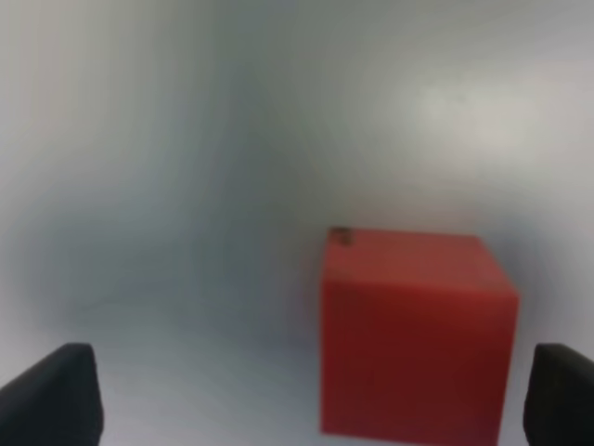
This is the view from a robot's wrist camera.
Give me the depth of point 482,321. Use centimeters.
Looks like 11 cm.
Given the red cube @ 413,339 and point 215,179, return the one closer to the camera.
That's the red cube @ 413,339.
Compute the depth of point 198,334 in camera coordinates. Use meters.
Estimated at 0.16 m.
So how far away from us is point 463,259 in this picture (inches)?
5 in from the camera.
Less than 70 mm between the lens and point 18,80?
No
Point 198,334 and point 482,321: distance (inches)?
3 in or so.
